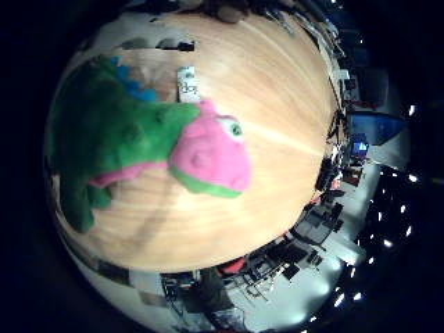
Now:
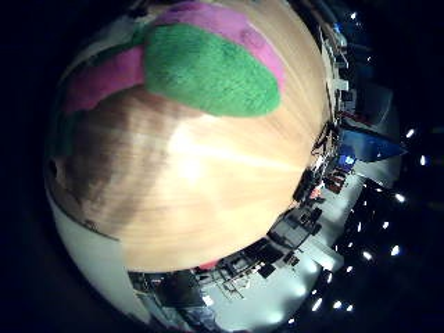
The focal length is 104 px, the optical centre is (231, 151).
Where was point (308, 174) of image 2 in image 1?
[327, 161]
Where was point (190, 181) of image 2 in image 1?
[254, 153]
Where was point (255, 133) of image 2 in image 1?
[288, 120]
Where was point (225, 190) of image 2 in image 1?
[273, 164]
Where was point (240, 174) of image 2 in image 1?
[282, 151]
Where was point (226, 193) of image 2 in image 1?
[273, 167]
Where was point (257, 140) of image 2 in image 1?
[289, 125]
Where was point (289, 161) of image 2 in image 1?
[311, 145]
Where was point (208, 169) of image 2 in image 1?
[264, 145]
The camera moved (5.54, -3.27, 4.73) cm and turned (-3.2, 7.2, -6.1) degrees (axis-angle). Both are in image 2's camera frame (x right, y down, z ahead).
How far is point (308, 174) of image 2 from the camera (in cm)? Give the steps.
In image 1: (327, 161)
Lens distortion: too large to triangulate
Depth ~ 46.5 cm
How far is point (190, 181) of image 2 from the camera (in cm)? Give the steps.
In image 1: (254, 153)
Lens distortion: small
With the camera's turn undone = (254, 153) rotated by (3.2, -7.2, 6.1) degrees = (241, 149)
Disparity in x = 241 - 190 = 51 px
Pixels from centre = 241 - 231 = 10 px
Depth = (focal length * move right - pixels from centre * move ahead) / disparity = (104 * 5.54 - 10 * 4.73) / 51 = (576.16 - 47.3) / 51 = 528.86 / 51 = 10.4 cm
